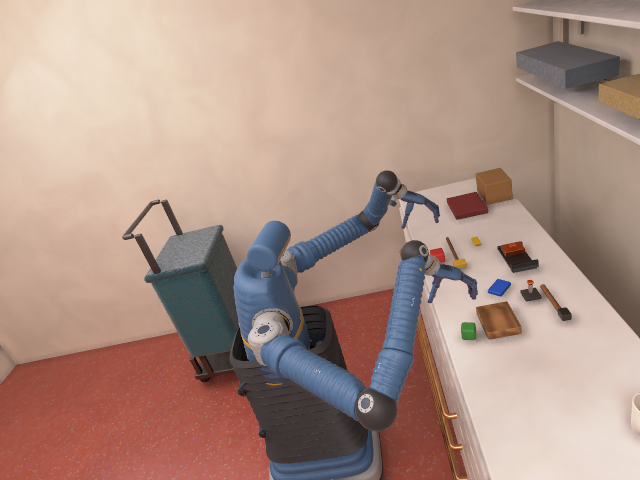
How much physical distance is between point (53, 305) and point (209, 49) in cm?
239.8

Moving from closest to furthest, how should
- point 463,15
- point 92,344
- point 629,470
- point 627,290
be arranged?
point 629,470
point 627,290
point 463,15
point 92,344

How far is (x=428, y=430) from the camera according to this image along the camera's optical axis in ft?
7.686

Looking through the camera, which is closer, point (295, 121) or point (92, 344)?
point (295, 121)

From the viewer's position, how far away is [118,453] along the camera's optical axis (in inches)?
108.46

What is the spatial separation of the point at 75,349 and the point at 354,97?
3.091 metres

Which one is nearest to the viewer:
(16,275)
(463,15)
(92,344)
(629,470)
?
(629,470)

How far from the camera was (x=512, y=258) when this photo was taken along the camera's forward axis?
197.4 cm

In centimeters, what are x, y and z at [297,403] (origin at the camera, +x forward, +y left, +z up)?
(191.0, 9.5, -69.4)

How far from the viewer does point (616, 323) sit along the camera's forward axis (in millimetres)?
1540

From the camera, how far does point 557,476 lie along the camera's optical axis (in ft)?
3.840

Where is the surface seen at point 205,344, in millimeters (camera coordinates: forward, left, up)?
(2771, 705, -643)

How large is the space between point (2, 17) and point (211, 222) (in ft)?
5.459

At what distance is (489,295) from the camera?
1.825 meters

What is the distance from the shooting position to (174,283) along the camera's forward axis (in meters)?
2.547

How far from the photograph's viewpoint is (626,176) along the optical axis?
2.136 m

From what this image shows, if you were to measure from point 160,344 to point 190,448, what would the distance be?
116.3cm

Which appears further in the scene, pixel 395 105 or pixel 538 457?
pixel 395 105

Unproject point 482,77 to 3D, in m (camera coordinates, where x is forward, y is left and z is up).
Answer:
(2.675, -0.966, 0.966)

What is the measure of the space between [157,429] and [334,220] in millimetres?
1775

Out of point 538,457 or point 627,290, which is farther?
point 627,290

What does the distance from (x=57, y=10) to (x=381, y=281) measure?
8.765 ft

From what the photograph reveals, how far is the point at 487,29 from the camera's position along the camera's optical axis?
8.355 ft
